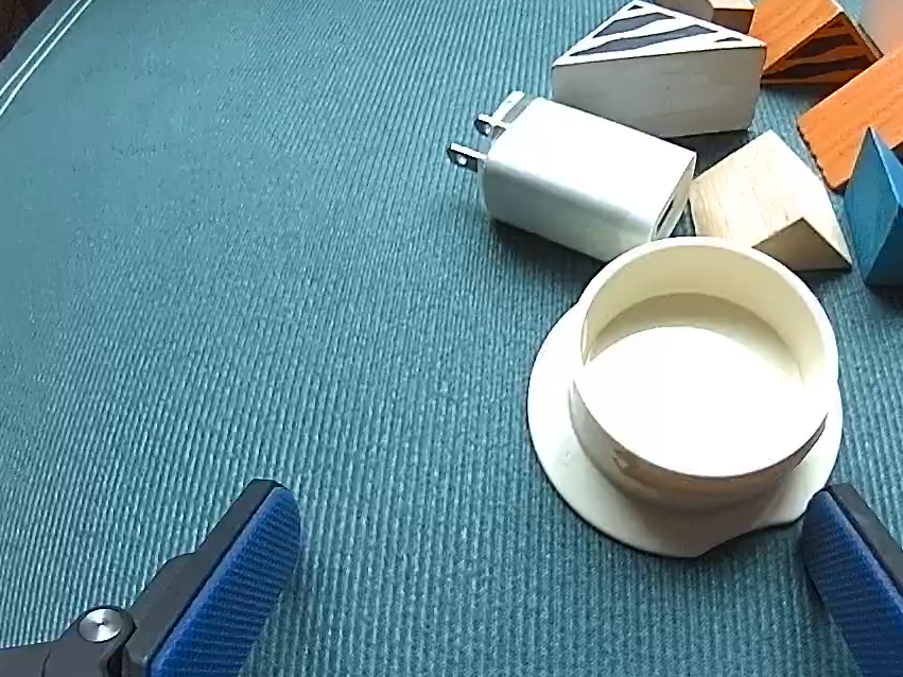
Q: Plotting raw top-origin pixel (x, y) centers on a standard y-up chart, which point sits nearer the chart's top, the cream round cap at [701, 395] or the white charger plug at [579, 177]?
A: the cream round cap
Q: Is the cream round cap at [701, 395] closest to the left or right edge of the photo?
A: right
